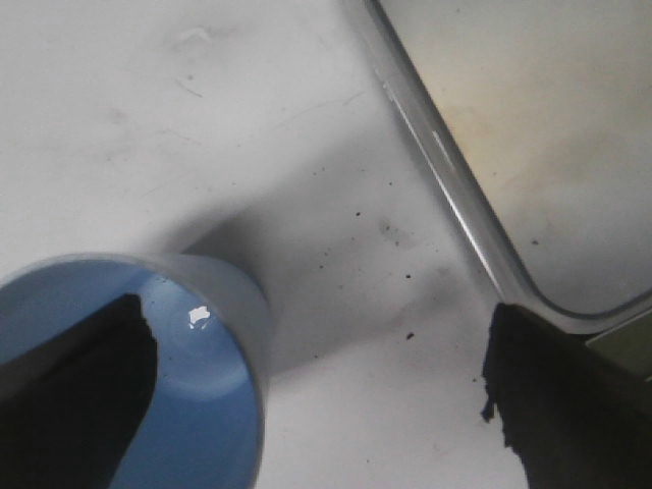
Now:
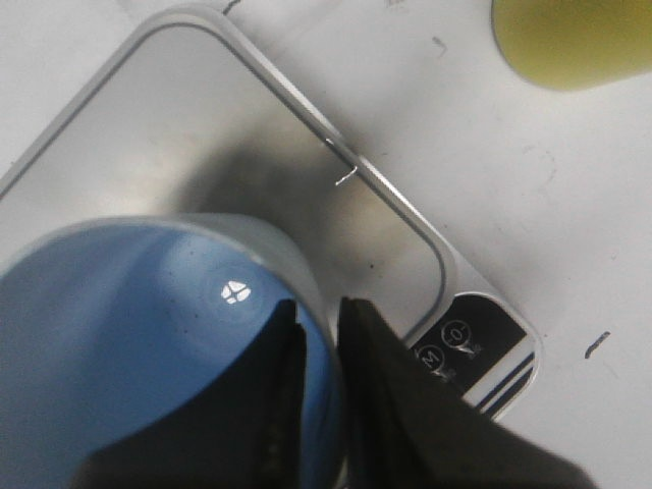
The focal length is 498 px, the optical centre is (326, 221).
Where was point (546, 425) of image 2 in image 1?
out of view
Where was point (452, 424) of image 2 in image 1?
on the gripper
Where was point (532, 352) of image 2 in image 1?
out of view
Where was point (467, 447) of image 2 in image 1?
on the gripper
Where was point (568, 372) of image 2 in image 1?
out of view
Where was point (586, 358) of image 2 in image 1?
out of view
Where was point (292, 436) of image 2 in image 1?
on the gripper
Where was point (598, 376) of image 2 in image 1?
out of view
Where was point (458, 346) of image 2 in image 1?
out of view
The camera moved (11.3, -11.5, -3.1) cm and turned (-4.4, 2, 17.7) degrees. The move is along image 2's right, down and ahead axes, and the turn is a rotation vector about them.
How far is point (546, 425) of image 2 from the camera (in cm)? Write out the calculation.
Same point in image 1: out of view, so can't triangulate
Depth ≈ 22.5 cm
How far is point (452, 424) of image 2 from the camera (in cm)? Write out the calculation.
Same point in image 1: it moves with the camera, so can't triangulate
Depth ≈ 6.9 cm
